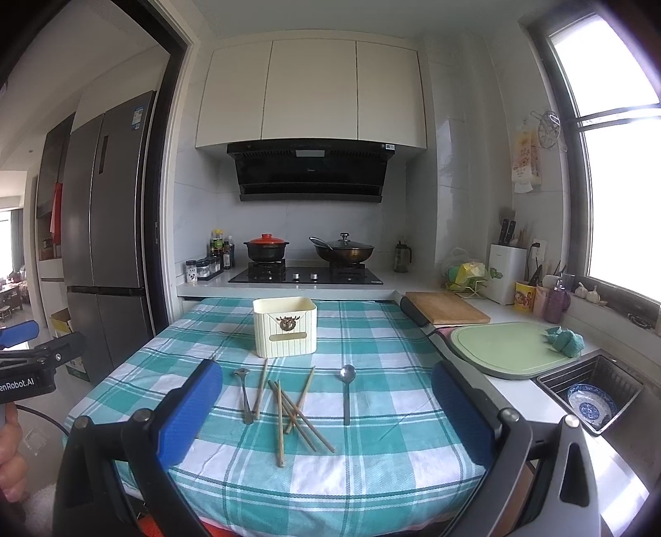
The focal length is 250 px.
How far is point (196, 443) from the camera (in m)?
0.32
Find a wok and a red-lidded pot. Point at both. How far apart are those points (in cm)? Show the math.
Wok: pixel (342, 250), depth ≈ 125.1 cm
Red-lidded pot: pixel (266, 247), depth ≈ 130.1 cm
Offset in the image plane ≈ 39.4 cm
Depth offset = 130.1 - 125.1 = 5.0 cm
Straight-line distance = √(offset in the image plane² + depth offset²) = √(39.4² + 5.0²) = 39.7 cm
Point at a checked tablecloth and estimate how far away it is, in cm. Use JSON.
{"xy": [372, 474], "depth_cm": 29.1}
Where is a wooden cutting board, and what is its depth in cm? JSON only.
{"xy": [446, 313], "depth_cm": 74.5}
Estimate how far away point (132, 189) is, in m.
0.91
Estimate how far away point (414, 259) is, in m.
1.45
